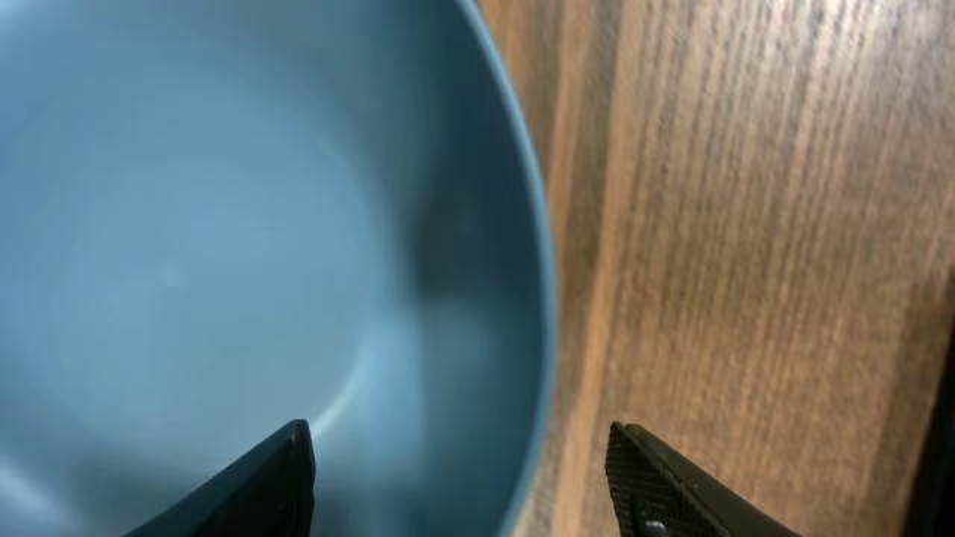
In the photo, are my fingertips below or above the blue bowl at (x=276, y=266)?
below
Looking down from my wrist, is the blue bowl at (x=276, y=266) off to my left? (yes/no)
yes
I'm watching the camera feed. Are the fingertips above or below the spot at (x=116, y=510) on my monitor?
above
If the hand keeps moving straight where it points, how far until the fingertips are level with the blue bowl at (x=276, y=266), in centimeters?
approximately 4.9 cm
